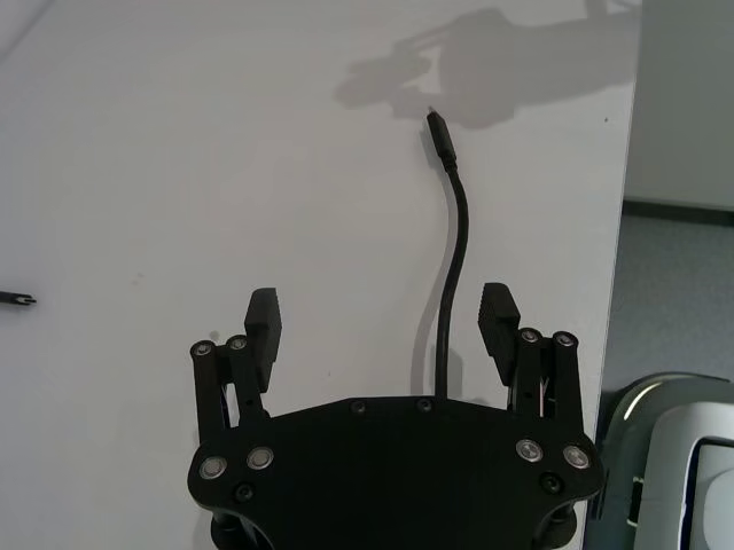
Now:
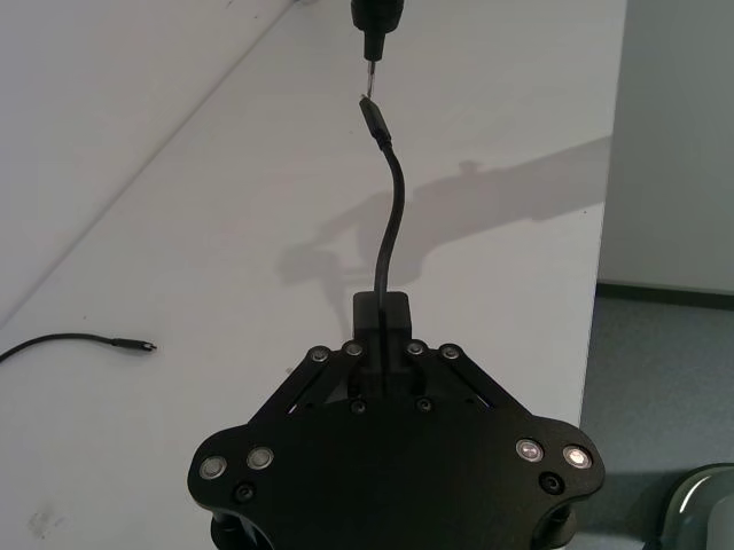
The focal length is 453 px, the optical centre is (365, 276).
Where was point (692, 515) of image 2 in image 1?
[636, 423]
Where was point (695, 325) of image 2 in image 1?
[652, 237]
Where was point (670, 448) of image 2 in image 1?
[619, 358]
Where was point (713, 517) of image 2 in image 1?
[660, 426]
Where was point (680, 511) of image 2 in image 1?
[625, 418]
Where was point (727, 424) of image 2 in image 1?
[673, 333]
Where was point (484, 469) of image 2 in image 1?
on the gripper
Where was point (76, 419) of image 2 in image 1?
out of view
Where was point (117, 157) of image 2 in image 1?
out of view
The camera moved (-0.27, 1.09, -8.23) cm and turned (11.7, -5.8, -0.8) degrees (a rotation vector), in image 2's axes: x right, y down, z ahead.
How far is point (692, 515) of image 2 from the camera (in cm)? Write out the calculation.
Same point in image 1: (636, 423)
Lens distortion: small
Corrected for the turn = (636, 423) rotated by (-11.7, 5.8, 0.8) degrees = (732, 555)
Parallax in x = 732 - 692 = 40 px
Pixels from centre = 732 - 365 = 367 px
Depth = (focal length * move right - pixels from centre * move ahead) / parallax = (453 * (-0.27) - 367 * (-8.23)) / 40 = (-122.31 - (-3020.41)) / 40 = 2898.1 / 40 = 72.5 cm
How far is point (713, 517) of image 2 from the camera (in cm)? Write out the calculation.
Same point in image 1: (660, 426)
Lens distortion: small
Corrected for the turn = (660, 426) rotated by (-11.7, 5.8, 0.8) degrees = (763, 561)
Parallax in x = 763 - 713 = 50 px
Pixels from centre = 763 - 365 = 398 px
Depth = (focal length * move right - pixels from centre * move ahead) / parallax = (453 * (-0.27) - 398 * (-8.23)) / 50 = (-122.31 - (-3275.54)) / 50 = 3153.23 / 50 = 63.1 cm
